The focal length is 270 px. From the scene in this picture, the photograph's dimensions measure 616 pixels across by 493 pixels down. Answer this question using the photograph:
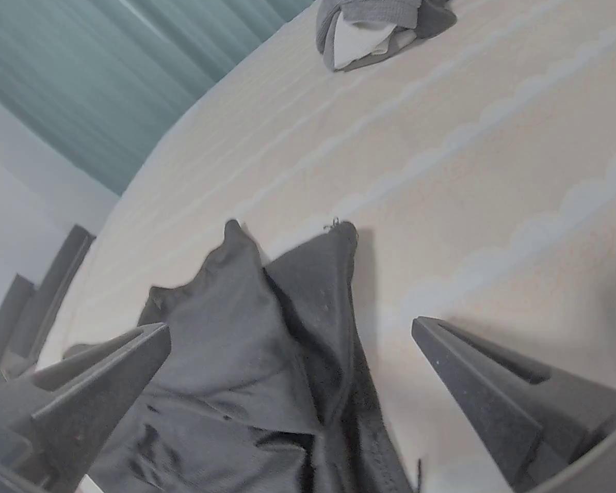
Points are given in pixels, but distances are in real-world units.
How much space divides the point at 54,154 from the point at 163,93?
53.51 inches

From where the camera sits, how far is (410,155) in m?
0.166

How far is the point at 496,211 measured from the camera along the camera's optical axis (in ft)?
0.383

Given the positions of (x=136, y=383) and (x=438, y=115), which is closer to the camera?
(x=136, y=383)

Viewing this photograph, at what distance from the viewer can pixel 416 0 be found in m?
0.177

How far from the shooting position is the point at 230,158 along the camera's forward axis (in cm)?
37.8

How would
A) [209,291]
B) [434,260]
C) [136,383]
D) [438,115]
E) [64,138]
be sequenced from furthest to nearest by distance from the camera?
[64,138]
[209,291]
[438,115]
[434,260]
[136,383]

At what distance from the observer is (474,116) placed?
0.144m

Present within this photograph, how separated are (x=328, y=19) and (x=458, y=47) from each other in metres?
0.213

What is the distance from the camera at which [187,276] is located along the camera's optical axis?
28.0 centimetres

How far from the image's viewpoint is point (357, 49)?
0.241 m

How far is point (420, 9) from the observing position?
0.186 meters

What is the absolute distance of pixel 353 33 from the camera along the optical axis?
0.235 meters

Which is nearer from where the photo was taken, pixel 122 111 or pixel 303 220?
pixel 303 220

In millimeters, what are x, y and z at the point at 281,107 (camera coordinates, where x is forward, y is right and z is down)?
(353, -36, -202)

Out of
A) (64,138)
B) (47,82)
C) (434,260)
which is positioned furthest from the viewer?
(64,138)

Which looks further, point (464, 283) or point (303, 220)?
point (303, 220)

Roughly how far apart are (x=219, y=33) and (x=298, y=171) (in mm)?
1428

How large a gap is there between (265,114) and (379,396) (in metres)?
0.395

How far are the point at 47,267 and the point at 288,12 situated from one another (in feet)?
8.628

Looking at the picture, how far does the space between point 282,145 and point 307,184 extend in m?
0.094

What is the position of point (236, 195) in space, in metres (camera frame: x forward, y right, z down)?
(0.299, -0.083, -0.057)

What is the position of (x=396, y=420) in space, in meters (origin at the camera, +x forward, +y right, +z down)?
(0.106, 0.039, 0.076)
